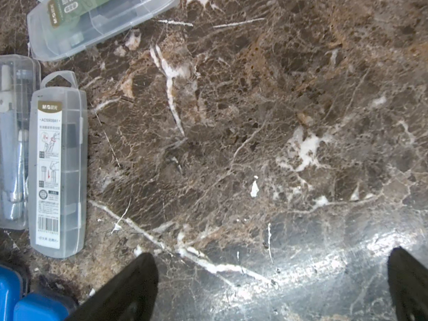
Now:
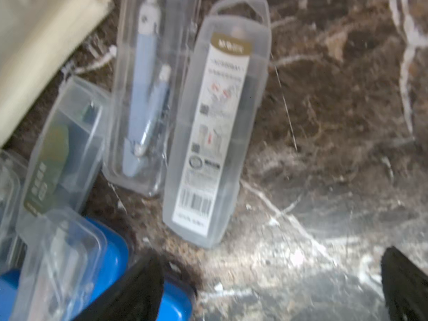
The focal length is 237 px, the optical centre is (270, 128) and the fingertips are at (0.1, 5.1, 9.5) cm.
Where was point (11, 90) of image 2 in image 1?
out of view
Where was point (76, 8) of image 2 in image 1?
out of view
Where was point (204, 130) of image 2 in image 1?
[44, 169]
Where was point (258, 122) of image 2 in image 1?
[92, 154]
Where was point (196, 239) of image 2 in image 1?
[54, 254]
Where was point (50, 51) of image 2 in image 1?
out of view
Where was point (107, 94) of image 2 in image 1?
out of view
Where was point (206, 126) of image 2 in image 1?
[45, 166]
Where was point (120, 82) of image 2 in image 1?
out of view
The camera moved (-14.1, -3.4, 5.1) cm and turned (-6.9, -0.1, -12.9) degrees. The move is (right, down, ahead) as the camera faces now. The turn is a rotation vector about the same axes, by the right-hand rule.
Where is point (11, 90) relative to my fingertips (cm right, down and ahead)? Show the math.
In image 1: out of view, so can't triangulate
Depth ≈ 16.8 cm
Right of the camera ≈ -18.5 cm
Down from the camera ≈ -2.5 cm
From the fingertips = (right, down, depth) − fingertips = (-18.5, -2.5, 16.8) − (0.1, 5.1, 9.5) = (-18.6, -7.6, 7.3) cm
Between the fingers? no
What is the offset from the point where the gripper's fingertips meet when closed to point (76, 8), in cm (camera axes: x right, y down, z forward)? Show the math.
In image 1: out of view, so can't triangulate
Depth ≈ 16.0 cm
Right of the camera ≈ -13.2 cm
Down from the camera ≈ -7.6 cm
From the fingertips = (right, down, depth) − fingertips = (-13.2, -7.6, 16.0) − (0.1, 5.1, 9.5) = (-13.3, -12.7, 6.5) cm
Between the fingers? no
